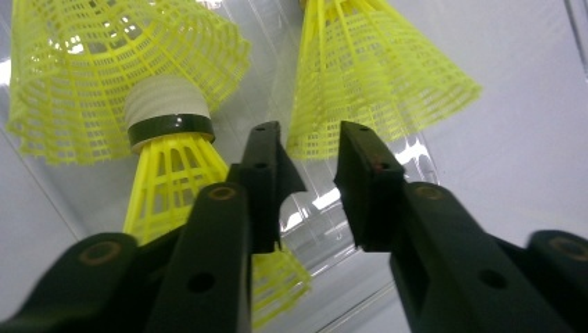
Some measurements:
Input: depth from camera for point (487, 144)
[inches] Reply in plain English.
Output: Roughly 6.4 inches from the viewpoint.
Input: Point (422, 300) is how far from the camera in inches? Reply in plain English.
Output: That's 2.5 inches.
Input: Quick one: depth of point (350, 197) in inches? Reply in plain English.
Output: 3.6 inches.
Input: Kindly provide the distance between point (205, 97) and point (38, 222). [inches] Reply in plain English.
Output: About 3.0 inches, straight-line.
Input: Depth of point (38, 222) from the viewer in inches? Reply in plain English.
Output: It's roughly 4.3 inches from the lens.
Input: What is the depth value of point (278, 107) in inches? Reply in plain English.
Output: It's roughly 5.1 inches from the lens.
